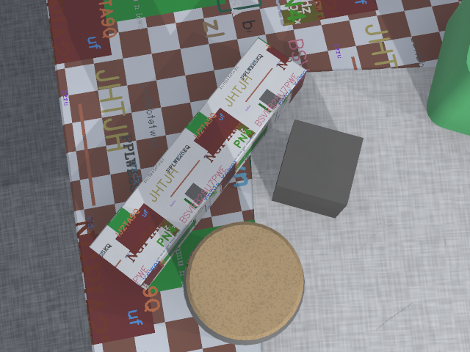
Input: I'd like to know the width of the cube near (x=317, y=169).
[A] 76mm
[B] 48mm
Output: [B]
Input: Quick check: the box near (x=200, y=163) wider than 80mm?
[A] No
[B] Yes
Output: [A]
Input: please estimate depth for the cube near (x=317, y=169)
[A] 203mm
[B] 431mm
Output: [B]
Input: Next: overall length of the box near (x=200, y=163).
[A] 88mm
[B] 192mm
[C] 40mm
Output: [B]
